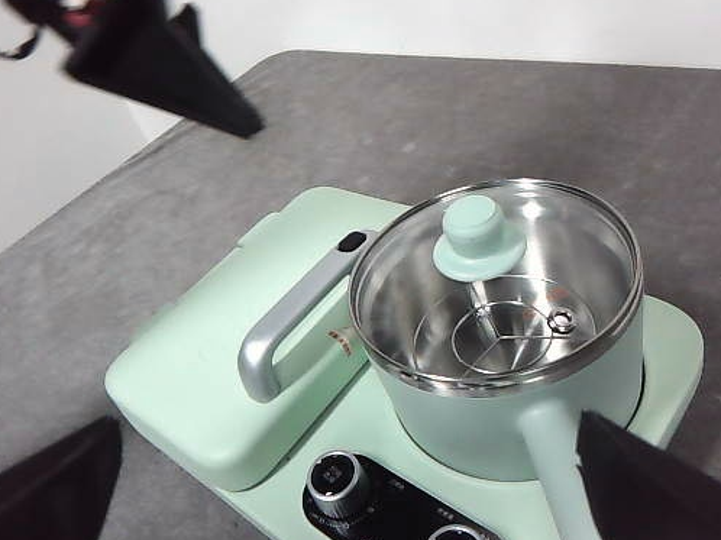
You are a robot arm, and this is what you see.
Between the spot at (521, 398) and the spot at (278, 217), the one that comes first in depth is the spot at (521, 398).
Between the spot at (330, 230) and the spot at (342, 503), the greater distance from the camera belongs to the spot at (330, 230).
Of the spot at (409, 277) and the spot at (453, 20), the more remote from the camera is the spot at (453, 20).
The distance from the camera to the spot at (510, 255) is 315 mm.
